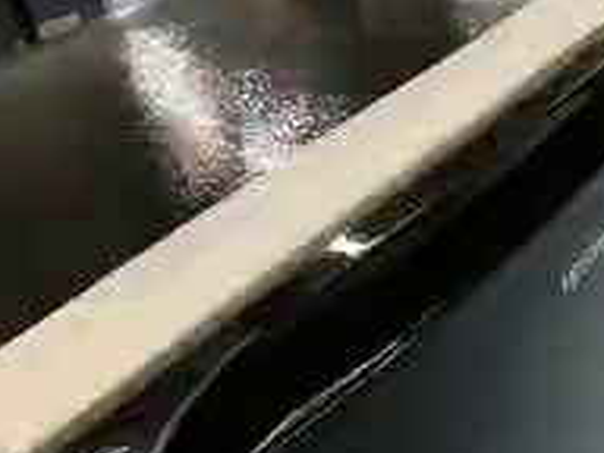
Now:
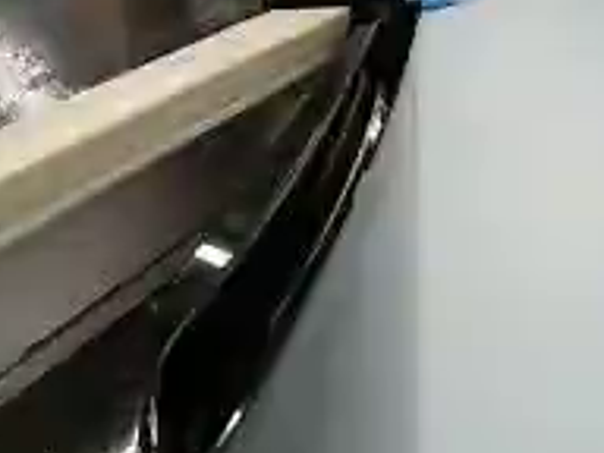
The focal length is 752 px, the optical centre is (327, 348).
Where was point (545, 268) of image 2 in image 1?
out of view
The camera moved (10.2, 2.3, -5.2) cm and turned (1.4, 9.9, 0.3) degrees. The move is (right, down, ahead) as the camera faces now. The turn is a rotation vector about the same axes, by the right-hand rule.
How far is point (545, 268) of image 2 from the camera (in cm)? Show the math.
Match in image 1: out of view, so can't triangulate
Depth ≈ 165.6 cm
